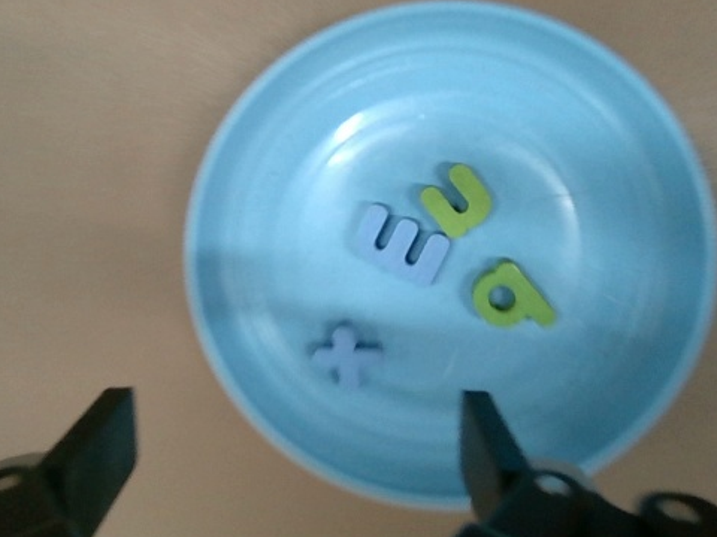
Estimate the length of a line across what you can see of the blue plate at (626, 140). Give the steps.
True span: about 19.9 cm
Edges: (195, 319), (707, 183)
Span in pixels = sqrt((707 - 195)^2 + (319 - 183)^2) = 530 px
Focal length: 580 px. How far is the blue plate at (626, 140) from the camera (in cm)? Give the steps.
Distance from the camera = focal length * true span / span in pixels = 580 * 19.9 / 530 = 21.8 cm
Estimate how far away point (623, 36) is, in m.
0.225
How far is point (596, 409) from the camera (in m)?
0.232
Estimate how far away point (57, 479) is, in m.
0.114
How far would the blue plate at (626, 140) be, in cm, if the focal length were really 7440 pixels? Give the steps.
Distance from the camera = focal length * true span / span in pixels = 7440 * 19.9 / 530 = 279.4 cm
